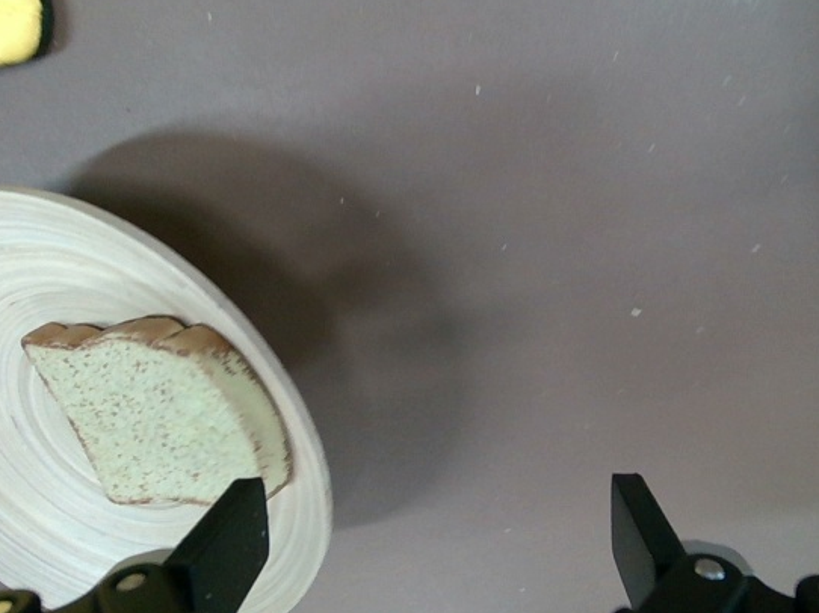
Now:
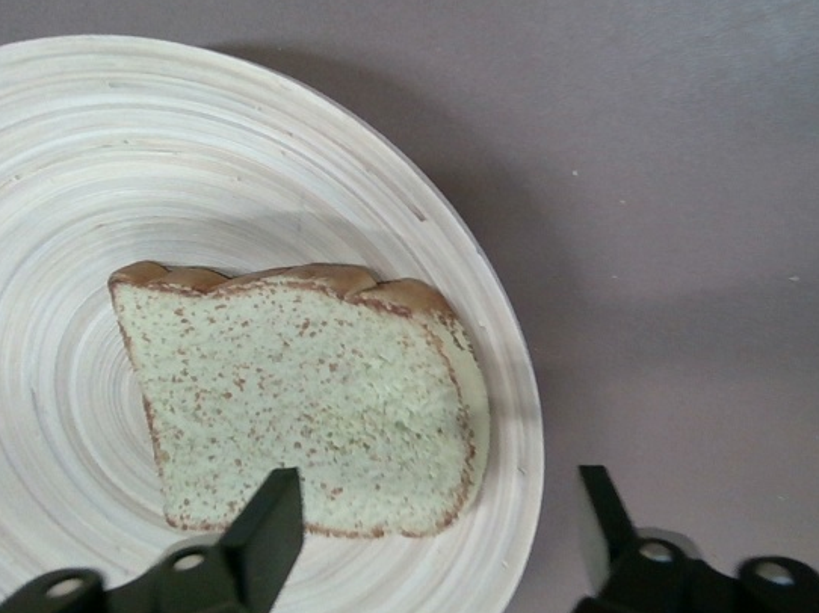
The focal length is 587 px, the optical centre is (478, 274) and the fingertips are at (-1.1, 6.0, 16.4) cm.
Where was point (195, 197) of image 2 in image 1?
[60, 278]
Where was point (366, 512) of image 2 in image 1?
[216, 489]
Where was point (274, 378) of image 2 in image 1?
[134, 400]
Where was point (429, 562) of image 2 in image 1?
[281, 520]
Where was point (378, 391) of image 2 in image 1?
[192, 407]
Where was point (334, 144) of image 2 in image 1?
[113, 242]
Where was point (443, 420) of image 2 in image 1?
[232, 425]
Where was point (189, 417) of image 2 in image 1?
[98, 429]
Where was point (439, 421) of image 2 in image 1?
[231, 426]
